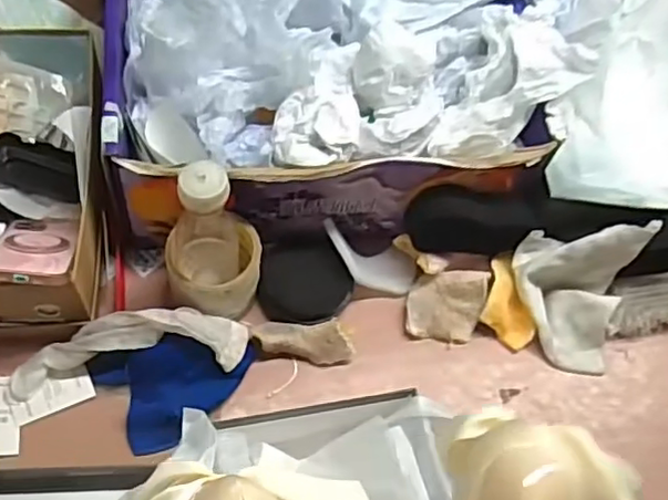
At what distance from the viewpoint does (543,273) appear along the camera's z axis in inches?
27.27

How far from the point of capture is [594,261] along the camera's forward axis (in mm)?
686

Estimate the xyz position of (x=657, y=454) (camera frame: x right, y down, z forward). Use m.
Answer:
(0.289, 0.191, 0.653)

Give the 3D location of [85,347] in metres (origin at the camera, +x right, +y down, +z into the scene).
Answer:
(-0.230, 0.091, 0.597)

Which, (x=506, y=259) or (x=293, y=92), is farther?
(x=506, y=259)

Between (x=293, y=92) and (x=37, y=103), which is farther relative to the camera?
(x=37, y=103)

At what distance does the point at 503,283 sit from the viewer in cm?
69.5

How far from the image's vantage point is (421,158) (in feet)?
2.067

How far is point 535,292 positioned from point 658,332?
0.134 m

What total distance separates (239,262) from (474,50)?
0.296m

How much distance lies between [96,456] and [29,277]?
0.178 m

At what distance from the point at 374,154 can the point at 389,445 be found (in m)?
0.250

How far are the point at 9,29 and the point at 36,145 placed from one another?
0.119 meters

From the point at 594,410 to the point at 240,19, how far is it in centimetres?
49.9

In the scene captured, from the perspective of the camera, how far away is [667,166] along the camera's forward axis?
0.710 metres

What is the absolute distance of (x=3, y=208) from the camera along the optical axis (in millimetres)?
630

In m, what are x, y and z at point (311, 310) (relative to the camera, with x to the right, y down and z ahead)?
(-0.026, 0.064, 0.689)

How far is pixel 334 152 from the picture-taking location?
61.4 cm

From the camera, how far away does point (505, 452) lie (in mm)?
363

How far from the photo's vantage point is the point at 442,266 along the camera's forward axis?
2.288 ft
